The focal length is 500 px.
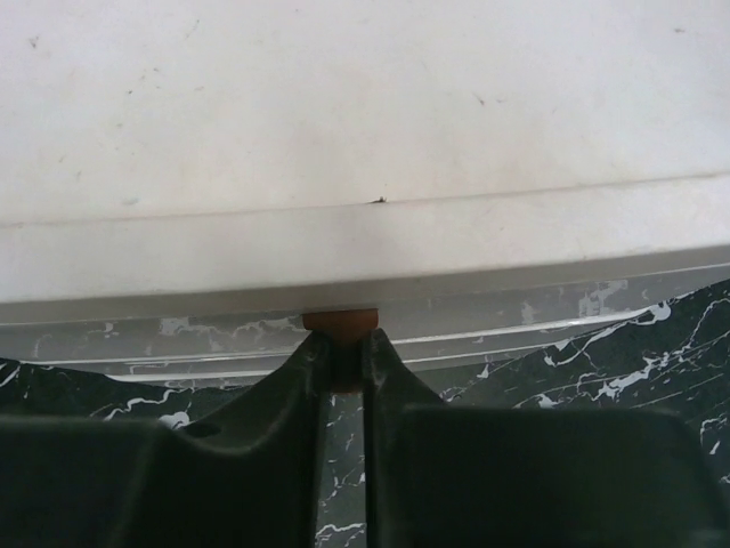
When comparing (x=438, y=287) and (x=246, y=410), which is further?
(x=438, y=287)

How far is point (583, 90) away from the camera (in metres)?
0.118

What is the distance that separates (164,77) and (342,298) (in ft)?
0.215

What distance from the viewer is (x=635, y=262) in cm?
10.4

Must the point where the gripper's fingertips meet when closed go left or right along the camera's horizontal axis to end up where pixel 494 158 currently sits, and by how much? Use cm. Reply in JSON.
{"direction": "right", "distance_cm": 3.6}

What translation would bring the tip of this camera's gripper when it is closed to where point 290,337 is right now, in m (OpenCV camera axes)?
(-0.017, 0.000, 0.002)

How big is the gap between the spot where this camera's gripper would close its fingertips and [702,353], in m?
0.318

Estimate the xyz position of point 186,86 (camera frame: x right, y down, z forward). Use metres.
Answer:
(-0.041, -0.043, 0.113)

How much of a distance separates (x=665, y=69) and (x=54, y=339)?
176 millimetres

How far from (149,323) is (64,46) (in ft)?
0.224

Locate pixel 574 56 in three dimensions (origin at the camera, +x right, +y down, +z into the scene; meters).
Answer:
(0.051, -0.053, 0.120)

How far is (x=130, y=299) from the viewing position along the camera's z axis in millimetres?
97

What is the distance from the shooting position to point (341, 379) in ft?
0.443

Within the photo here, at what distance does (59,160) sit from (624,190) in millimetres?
121

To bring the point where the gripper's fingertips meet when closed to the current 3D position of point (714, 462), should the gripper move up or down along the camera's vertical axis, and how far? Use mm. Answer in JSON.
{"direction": "down", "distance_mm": 108}

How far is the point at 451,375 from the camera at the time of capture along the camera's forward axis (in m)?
0.338

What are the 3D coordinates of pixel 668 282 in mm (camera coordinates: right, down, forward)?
(82, 2, 131)

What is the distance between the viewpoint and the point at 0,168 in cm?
10.7

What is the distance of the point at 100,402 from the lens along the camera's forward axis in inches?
12.82

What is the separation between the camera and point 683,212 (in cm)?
10.1

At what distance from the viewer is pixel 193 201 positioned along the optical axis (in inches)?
4.20

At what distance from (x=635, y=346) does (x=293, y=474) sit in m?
0.339

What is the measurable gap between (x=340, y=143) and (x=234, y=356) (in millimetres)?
101

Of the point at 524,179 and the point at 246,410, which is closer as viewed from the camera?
the point at 246,410
